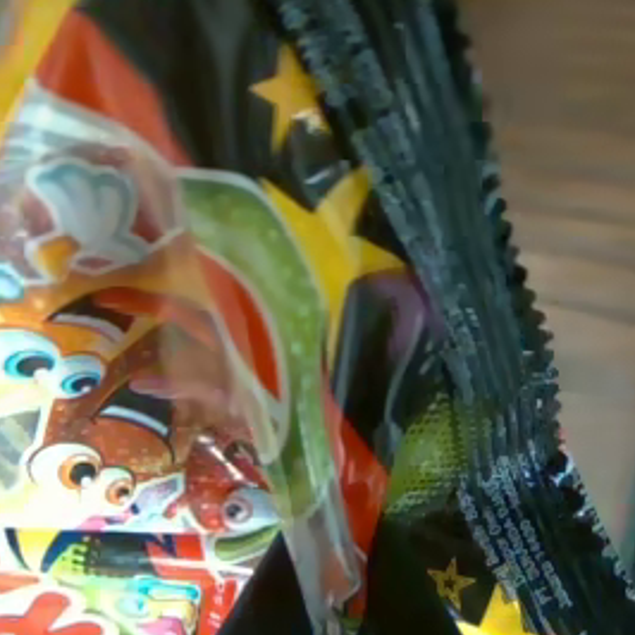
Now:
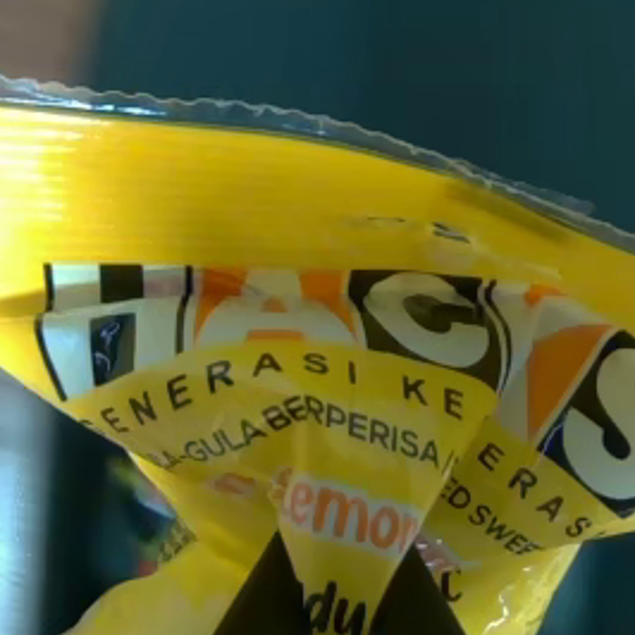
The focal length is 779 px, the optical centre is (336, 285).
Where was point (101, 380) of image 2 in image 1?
moved
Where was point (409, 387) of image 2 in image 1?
moved
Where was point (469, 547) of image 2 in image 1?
moved
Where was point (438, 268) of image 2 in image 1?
moved
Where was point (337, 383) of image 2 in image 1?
moved
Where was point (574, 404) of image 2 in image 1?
moved
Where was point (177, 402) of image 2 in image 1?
moved
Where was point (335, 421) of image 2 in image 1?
moved
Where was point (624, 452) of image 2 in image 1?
moved
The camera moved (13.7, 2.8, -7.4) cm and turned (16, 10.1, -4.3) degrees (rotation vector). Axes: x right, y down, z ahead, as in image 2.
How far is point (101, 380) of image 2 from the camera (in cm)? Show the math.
Same point in image 1: it moved, so can't triangulate
Estimated depth ≈ 10.1 cm
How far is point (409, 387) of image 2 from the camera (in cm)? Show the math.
Same point in image 1: it moved, so can't triangulate
Estimated depth ≈ 8.4 cm
